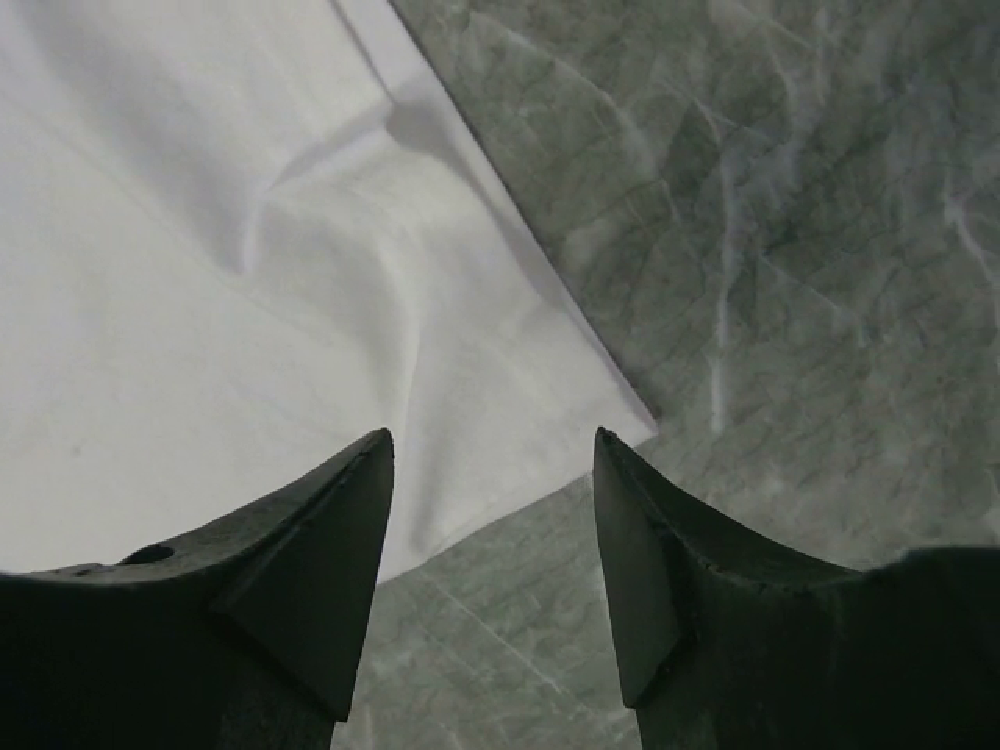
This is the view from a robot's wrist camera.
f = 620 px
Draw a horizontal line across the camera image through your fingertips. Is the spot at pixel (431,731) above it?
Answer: no
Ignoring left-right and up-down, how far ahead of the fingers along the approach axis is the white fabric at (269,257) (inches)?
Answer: 2.9 in
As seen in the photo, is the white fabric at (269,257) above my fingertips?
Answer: yes
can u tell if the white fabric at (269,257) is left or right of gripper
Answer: left
